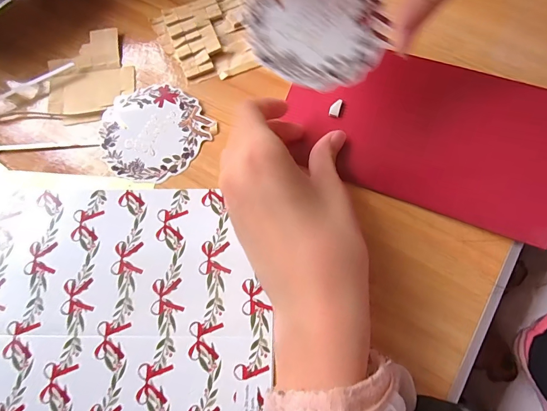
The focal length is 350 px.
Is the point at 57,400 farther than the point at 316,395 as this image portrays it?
Yes

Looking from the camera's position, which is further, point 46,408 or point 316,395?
point 46,408

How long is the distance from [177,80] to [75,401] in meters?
0.20

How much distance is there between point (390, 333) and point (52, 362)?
0.19 m

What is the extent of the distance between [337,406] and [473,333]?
108mm

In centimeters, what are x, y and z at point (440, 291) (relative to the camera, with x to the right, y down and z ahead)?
(9.4, 4.8, 18.9)

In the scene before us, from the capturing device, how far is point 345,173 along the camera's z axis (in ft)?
0.70

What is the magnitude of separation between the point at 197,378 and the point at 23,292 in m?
0.12

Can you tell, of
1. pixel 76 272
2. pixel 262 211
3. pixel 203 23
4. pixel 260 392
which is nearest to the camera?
pixel 262 211

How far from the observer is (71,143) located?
23.9 centimetres

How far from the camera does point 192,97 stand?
0.24 meters

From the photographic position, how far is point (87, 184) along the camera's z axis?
228 mm

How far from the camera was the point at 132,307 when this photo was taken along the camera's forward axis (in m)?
0.20

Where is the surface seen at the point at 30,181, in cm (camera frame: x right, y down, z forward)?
(-15.5, -1.6, 23.2)

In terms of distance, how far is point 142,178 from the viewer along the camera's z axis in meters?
0.23

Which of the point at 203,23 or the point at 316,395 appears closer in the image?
the point at 316,395

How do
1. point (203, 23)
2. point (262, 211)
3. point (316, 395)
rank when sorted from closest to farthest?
point (316, 395), point (262, 211), point (203, 23)

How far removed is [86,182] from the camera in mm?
229

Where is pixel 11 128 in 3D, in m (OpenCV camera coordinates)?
(-0.177, -0.052, 0.247)

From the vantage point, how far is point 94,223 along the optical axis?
220 millimetres

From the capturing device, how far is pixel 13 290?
0.701ft

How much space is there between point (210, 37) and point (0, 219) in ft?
0.59

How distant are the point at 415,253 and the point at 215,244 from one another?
11.8 centimetres
